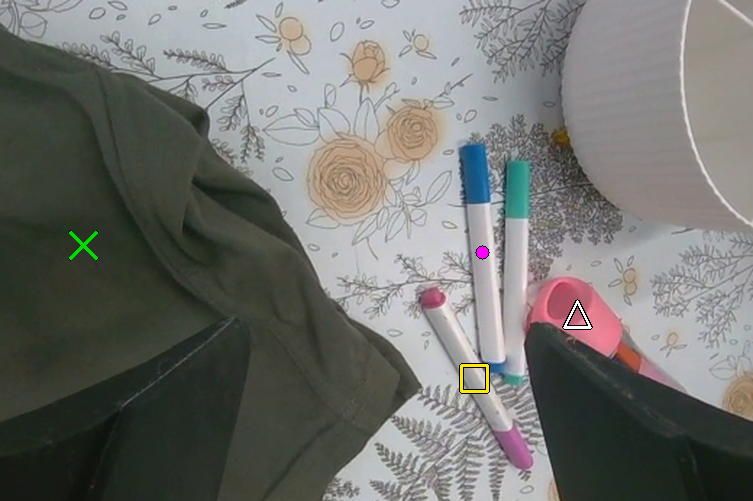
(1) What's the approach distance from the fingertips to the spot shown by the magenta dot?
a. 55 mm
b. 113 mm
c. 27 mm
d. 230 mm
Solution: b.
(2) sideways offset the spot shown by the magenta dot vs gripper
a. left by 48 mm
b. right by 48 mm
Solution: b.
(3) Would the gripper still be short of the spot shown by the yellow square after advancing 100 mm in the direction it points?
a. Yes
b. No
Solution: b.
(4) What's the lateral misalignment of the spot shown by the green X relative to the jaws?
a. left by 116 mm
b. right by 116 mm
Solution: a.
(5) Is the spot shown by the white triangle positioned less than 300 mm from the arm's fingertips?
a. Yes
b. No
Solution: a.
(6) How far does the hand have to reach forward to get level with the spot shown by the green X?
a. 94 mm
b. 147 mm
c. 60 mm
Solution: c.
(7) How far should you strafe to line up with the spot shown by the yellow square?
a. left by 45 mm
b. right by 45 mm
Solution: b.
